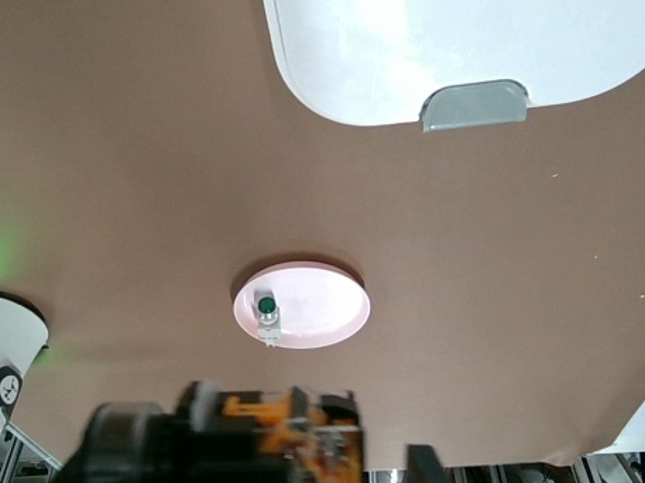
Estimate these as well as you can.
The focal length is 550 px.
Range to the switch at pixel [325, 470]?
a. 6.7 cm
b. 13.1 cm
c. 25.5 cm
b. 13.1 cm

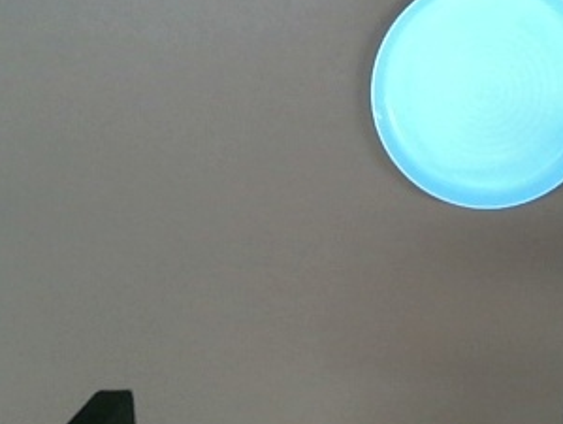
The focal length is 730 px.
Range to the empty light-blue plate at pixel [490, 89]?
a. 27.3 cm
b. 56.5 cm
b. 56.5 cm

